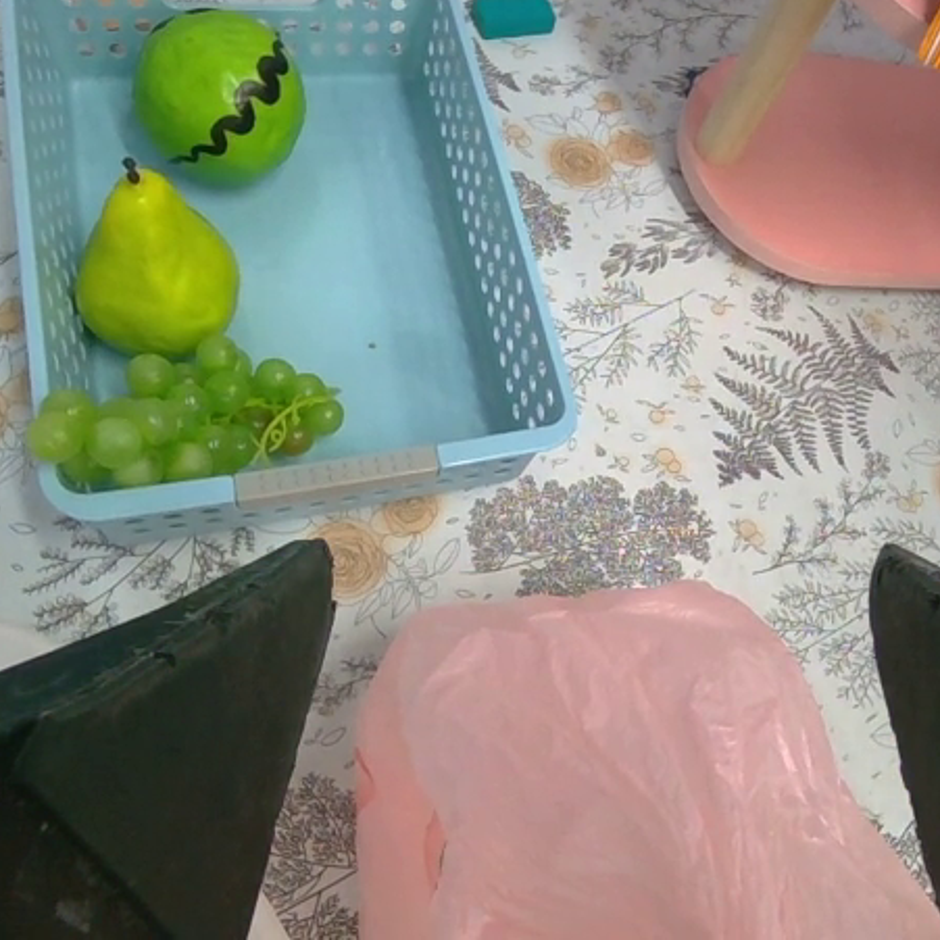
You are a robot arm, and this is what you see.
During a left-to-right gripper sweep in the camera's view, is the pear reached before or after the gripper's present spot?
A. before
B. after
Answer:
A.
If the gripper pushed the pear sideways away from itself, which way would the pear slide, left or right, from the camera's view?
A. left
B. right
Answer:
A.
